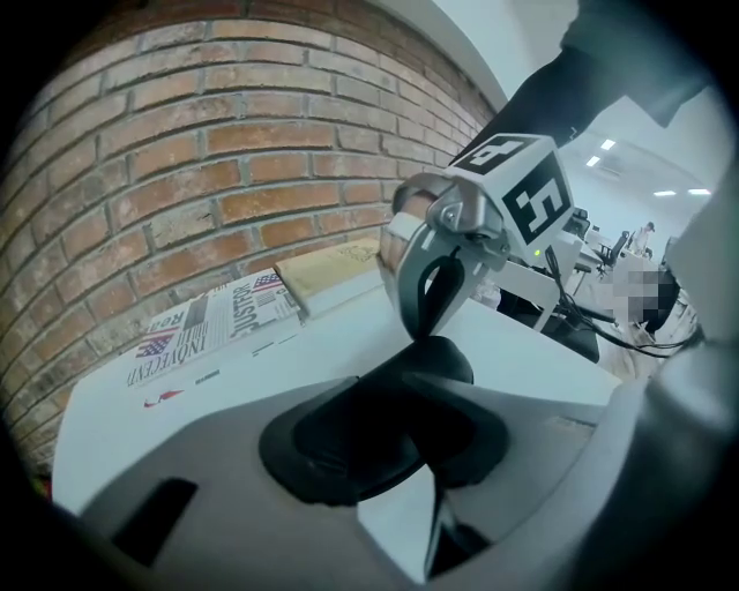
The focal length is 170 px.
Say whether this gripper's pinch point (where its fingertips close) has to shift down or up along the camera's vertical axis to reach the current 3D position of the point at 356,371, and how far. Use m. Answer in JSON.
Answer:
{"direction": "down", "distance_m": 0.031}

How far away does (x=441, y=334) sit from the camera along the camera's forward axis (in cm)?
21.8

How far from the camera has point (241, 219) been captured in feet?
0.800

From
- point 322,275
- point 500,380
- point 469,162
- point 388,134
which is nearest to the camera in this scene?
point 469,162

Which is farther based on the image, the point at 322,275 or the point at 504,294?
the point at 504,294

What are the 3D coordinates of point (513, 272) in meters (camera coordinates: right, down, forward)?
(0.475, -0.068, 0.504)

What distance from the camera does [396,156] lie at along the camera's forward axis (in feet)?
1.288

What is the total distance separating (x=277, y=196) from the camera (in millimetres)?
268

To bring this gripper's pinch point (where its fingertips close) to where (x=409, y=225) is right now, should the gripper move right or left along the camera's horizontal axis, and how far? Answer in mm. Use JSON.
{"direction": "right", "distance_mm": 19}

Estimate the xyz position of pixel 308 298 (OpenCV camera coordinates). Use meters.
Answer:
(-0.086, 0.007, 0.221)

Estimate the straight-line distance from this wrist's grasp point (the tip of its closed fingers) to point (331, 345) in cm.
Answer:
11.2

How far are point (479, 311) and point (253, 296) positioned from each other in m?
0.348

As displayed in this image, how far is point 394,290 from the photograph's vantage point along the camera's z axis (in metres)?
0.143

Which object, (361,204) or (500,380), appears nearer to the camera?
(500,380)

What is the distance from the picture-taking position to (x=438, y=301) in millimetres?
168

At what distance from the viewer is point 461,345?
20.1cm

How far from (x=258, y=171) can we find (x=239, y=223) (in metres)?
0.094

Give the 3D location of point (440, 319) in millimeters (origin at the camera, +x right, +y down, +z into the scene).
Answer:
(65, 26, 165)

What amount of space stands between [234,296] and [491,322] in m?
0.392

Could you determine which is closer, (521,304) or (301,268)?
(301,268)

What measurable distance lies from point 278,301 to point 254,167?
9.16 inches

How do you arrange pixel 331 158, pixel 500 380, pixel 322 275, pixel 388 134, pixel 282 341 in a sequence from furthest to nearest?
1. pixel 388 134
2. pixel 331 158
3. pixel 322 275
4. pixel 282 341
5. pixel 500 380

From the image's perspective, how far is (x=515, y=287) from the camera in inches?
20.01

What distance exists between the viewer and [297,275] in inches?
10.14

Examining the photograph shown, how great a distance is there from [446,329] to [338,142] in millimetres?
403

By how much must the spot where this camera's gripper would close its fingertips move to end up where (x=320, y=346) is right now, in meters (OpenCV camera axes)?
(-0.074, 0.013, 0.092)

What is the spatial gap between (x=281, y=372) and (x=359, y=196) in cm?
38.4
